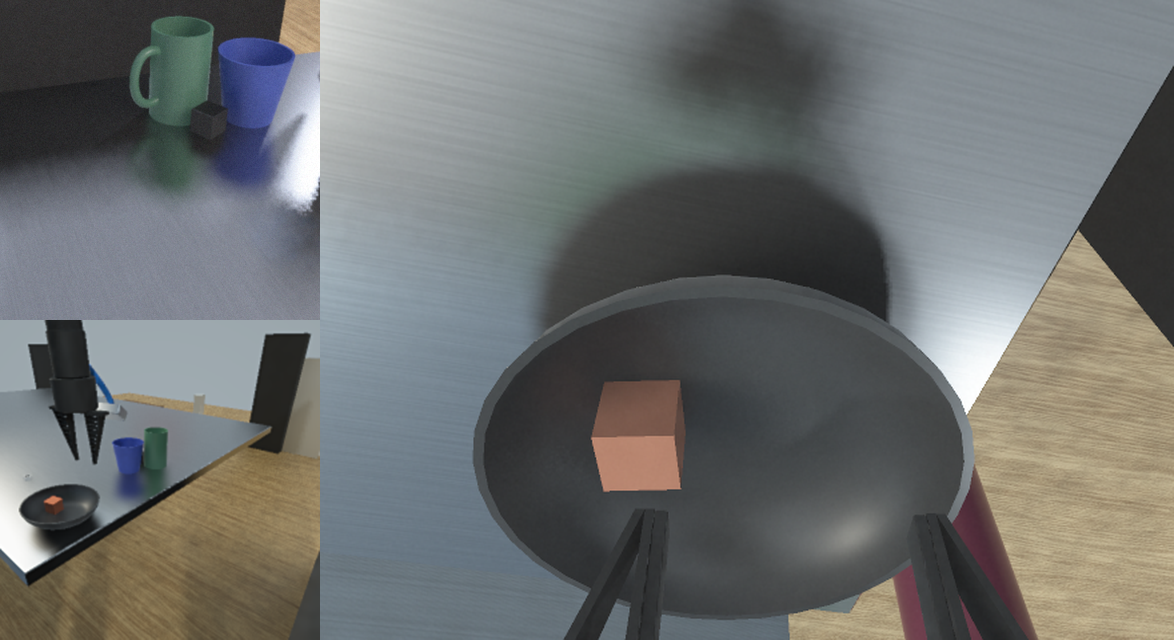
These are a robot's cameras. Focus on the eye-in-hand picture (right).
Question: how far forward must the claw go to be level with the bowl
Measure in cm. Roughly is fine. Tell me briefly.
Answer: Still 9 cm.

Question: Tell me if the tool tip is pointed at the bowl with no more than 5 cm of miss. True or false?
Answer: False.

